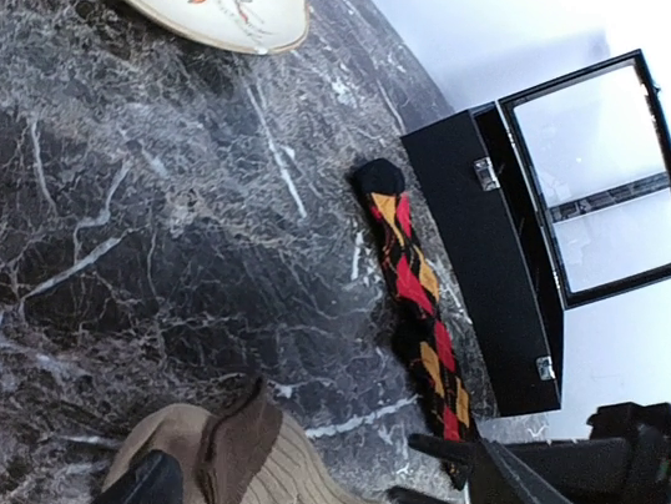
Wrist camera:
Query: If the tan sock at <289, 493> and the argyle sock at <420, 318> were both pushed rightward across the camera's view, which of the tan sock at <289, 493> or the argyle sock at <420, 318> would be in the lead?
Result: the argyle sock
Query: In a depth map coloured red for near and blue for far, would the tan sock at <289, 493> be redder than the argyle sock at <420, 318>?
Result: yes
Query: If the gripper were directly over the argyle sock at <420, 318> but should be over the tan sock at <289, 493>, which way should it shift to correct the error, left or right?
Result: left
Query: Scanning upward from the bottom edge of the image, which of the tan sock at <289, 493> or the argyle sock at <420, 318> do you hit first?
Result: the tan sock
